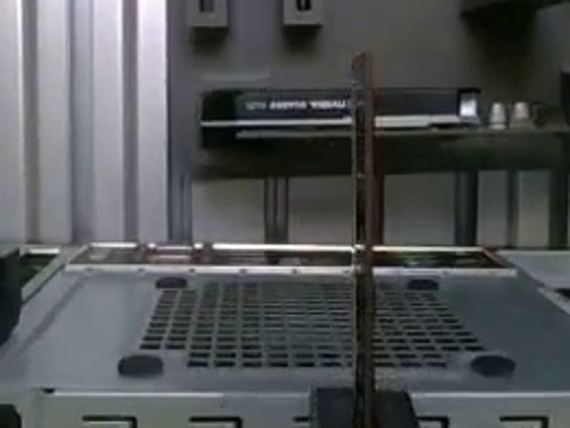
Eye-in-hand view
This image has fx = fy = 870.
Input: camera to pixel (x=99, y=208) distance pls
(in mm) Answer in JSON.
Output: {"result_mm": 348}
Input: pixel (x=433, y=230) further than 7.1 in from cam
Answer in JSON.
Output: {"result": true}
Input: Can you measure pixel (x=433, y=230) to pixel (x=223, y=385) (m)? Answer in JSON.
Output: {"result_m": 0.185}
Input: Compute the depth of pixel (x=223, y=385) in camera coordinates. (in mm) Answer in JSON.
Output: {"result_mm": 189}
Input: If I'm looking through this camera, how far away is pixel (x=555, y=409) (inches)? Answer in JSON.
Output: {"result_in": 7.4}
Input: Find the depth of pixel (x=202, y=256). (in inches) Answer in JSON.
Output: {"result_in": 12.5}
